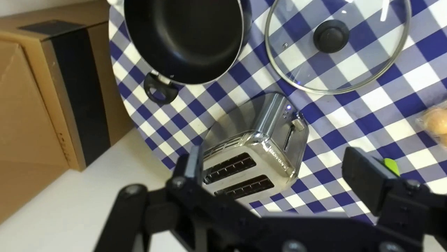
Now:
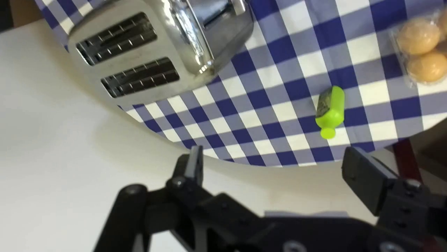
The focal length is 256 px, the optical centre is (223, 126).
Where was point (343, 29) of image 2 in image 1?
[379, 120]
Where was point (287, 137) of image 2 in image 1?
[357, 202]
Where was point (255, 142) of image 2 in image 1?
[328, 210]
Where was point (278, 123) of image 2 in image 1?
[346, 192]
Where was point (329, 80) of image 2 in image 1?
[380, 155]
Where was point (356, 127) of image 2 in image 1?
hidden
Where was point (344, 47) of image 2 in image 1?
[383, 131]
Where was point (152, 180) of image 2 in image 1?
out of view
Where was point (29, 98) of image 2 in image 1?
hidden
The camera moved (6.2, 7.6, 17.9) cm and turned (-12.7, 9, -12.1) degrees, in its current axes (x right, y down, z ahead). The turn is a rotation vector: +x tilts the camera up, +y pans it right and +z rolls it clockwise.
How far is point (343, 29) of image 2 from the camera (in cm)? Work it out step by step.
Same point in image 1: (379, 120)
Lens distortion: small
With the camera's turn undone = (379, 120) rotated by (12.7, -9, 12.1) degrees = (334, 92)
Disparity in y = 92 − 29 = 63 px
Pixels from centre = 92 − 126 = -34 px
Depth = (focal length × move down − pixels from centre × move ahead) ÷ disparity = (256 × 7.6 − (-34) × 17.9) ÷ 63 = (1945.6 − (-608.6)) ÷ 63 = 2554.2 ÷ 63 = 40.5 cm
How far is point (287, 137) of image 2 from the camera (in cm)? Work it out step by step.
Same point in image 1: (357, 202)
Lens distortion: small
With the camera's turn undone = (357, 202) rotated by (12.7, -9, 12.1) degrees = (294, 160)
Disparity in y = 160 − 137 = 23 px
Pixels from centre = 160 − 126 = 34 px
Depth = (focal length × move down − pixels from centre × move ahead) ÷ disparity = (256 × 7.6 − 34 × 17.9) ÷ 23 = (1945.6 − 608.6) ÷ 23 = 1337 ÷ 23 = 58.1 cm
